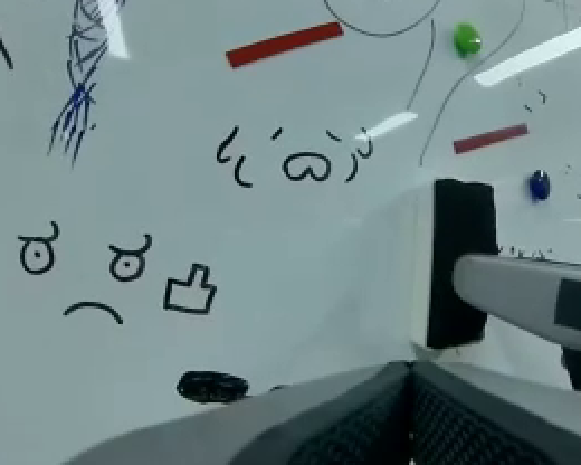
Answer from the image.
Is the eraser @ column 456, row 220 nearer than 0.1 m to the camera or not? no
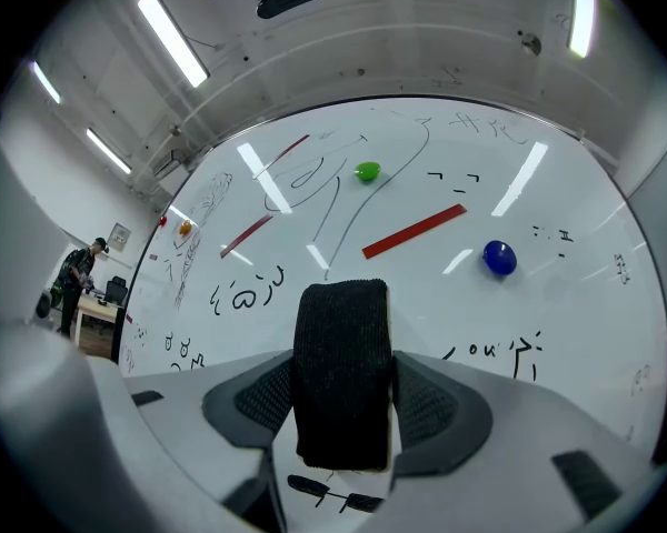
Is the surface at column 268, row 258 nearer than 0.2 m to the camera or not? yes
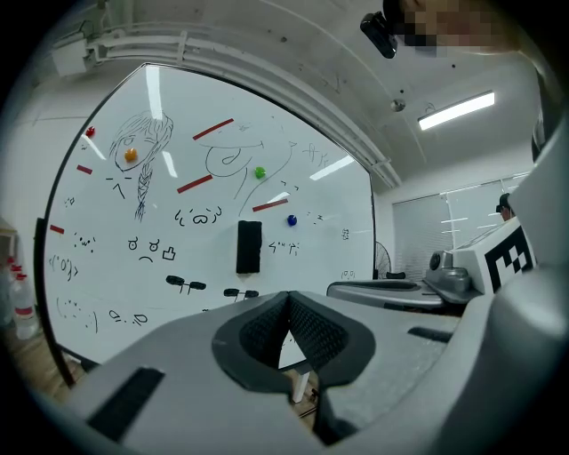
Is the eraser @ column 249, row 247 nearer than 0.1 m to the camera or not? no
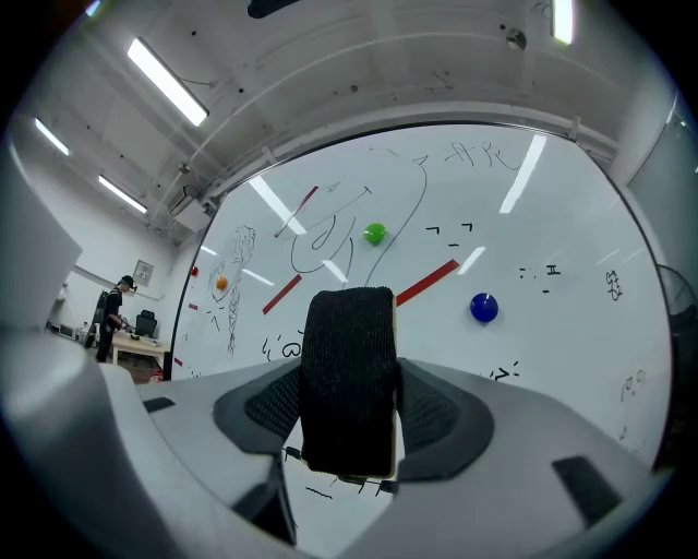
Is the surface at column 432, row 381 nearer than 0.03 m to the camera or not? no
